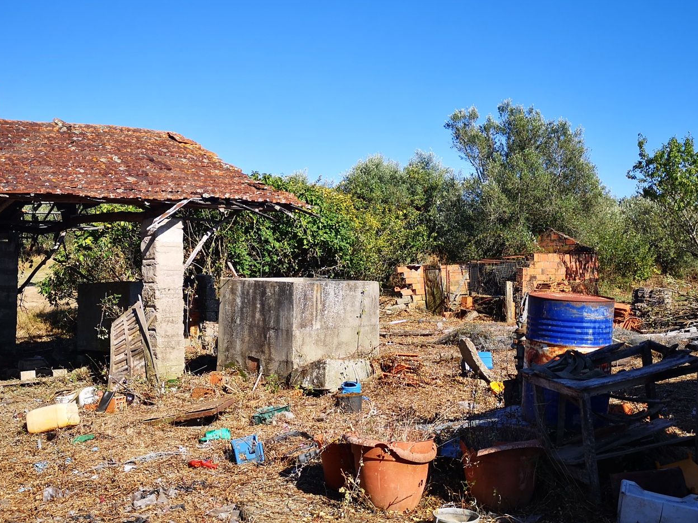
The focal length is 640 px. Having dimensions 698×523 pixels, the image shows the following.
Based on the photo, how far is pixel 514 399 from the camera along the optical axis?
281 inches

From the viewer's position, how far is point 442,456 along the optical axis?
5.59m

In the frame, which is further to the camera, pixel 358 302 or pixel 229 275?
pixel 229 275

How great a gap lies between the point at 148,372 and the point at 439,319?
8.60 m

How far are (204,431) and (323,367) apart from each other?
2.05m

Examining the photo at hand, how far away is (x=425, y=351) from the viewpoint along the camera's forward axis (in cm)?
1173

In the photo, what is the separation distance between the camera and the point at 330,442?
605 centimetres

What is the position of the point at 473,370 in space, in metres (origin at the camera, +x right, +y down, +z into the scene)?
(1.84, 1.62, 9.57)

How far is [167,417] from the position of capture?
7551 millimetres

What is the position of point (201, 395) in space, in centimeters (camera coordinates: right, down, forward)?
(-202, 183, 871)

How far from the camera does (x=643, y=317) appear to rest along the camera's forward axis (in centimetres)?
1471

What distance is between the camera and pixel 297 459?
6130mm

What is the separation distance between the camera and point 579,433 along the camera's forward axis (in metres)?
5.82

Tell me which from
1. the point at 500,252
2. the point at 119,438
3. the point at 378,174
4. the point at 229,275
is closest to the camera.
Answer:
the point at 119,438

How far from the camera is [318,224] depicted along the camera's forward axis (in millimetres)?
14597

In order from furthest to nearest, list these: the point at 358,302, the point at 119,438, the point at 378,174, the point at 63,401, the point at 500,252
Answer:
the point at 378,174 → the point at 500,252 → the point at 358,302 → the point at 63,401 → the point at 119,438

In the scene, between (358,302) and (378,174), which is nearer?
(358,302)

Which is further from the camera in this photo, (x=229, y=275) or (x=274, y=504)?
(x=229, y=275)

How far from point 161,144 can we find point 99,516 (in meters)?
7.72

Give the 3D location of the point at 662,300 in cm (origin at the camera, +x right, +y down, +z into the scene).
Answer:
(713, 89, 1489)

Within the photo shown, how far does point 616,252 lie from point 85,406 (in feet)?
54.2

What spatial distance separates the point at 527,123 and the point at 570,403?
21580 millimetres

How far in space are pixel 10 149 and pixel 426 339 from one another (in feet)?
27.3
